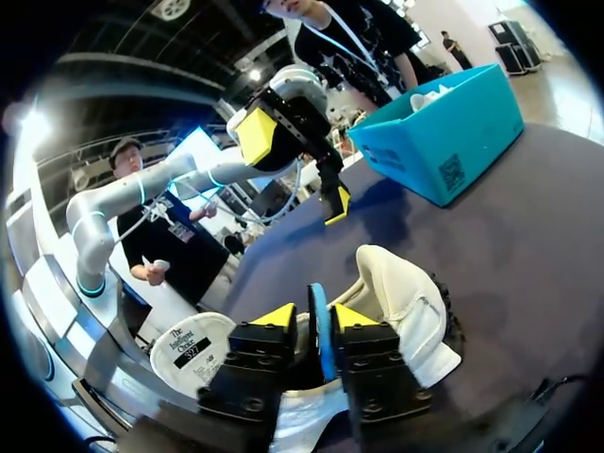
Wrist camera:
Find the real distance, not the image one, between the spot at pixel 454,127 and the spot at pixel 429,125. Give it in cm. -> 4.5 centimeters.
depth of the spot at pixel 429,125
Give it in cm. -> 19.5 centimeters.
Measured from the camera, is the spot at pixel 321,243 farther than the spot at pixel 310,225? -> Nope.
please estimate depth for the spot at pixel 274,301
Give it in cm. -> 38.9 centimeters.
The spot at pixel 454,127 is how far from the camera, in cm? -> 19.4 centimeters.
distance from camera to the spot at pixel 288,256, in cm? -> 52.3 centimeters.
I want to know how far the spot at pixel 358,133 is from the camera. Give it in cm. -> 41.1 centimeters.
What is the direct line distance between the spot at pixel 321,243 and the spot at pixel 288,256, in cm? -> 12.1 centimeters.
